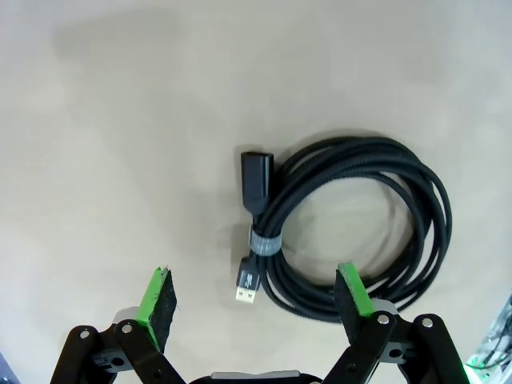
* **est. length of the black connector at (x=257, y=163):** 1.3 inches
